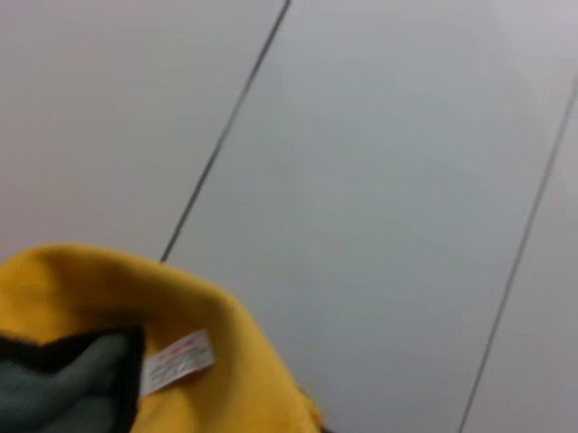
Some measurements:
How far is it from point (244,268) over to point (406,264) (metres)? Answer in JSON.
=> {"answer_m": 0.177}
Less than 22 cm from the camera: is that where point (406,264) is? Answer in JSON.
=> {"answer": false}
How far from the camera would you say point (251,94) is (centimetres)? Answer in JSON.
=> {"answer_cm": 47.0}
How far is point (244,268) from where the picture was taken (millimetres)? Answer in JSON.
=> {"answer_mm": 470}
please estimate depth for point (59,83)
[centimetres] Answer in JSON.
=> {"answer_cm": 40.0}
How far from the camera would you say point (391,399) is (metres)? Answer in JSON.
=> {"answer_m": 0.545}
